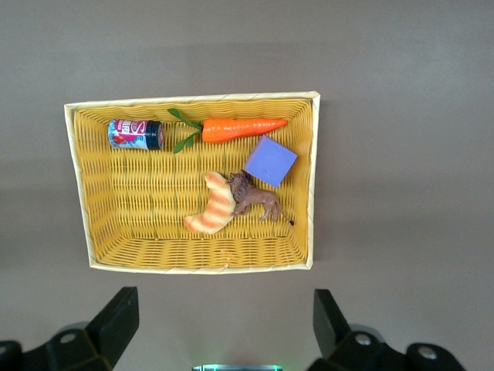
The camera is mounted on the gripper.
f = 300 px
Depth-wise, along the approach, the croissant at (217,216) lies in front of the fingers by 13.9 inches.
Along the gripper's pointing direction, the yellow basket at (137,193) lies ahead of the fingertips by 15.2 inches.
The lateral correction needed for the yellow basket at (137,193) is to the left.
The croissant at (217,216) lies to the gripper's left.
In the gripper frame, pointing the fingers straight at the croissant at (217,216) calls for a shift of 1.6 inches to the left and 1.3 inches down.
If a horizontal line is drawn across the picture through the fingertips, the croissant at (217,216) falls above it.
